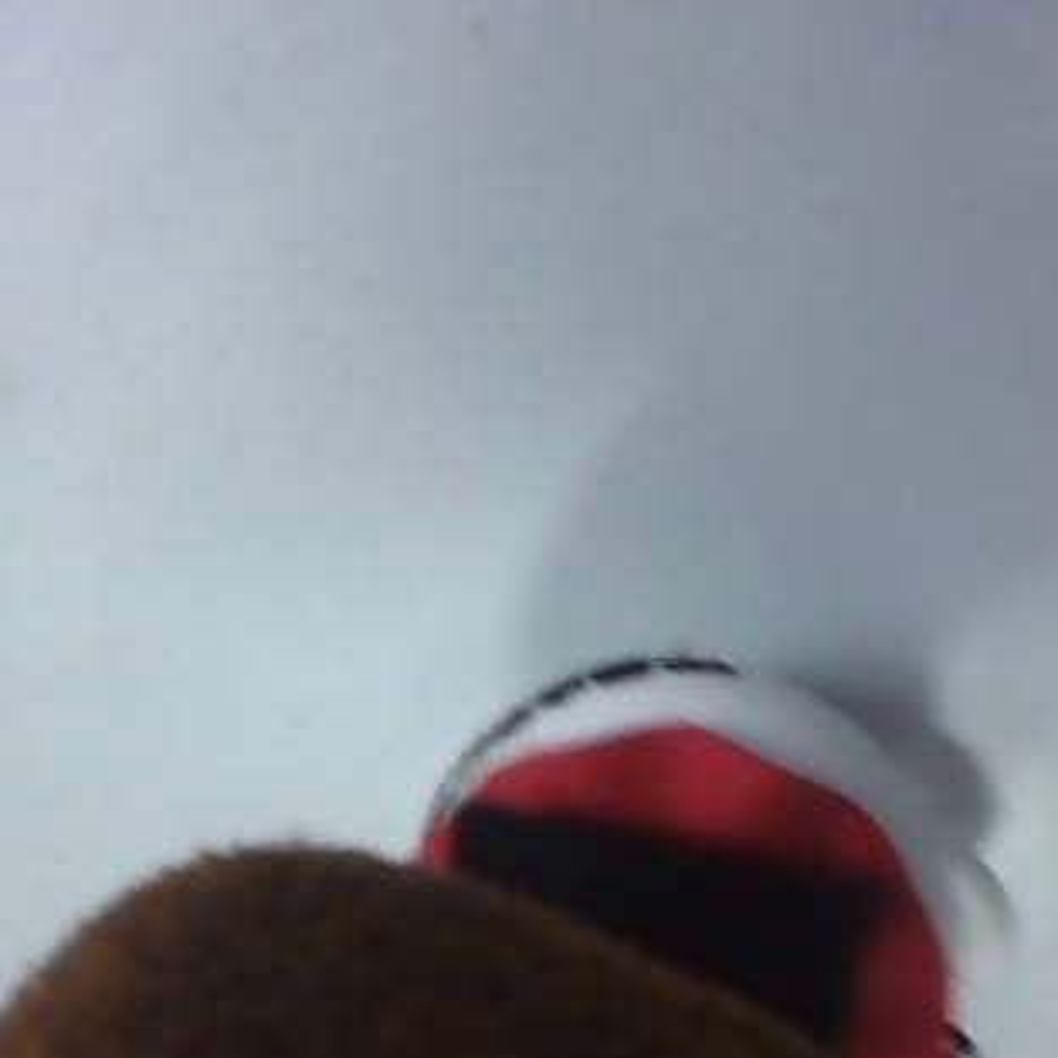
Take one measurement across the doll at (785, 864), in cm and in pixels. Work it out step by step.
Real size ≈ 4.6 cm
Opposite edges: (505, 719), (959, 954)
Size in the image = sqrt((959 - 505)^2 + (954 - 719)^2) = 511 px
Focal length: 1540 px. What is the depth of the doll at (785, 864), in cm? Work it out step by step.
Distance from the camera = focal length * real size / size in the image = 1540 * 4.6 / 511 = 13.9 cm
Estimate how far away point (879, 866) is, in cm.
13.0
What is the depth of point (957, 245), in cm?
16.3
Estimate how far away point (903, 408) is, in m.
0.169
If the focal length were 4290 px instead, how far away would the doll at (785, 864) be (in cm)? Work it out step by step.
Distance from the camera = focal length * real size / size in the image = 4290 * 4.6 / 511 = 38.6 cm
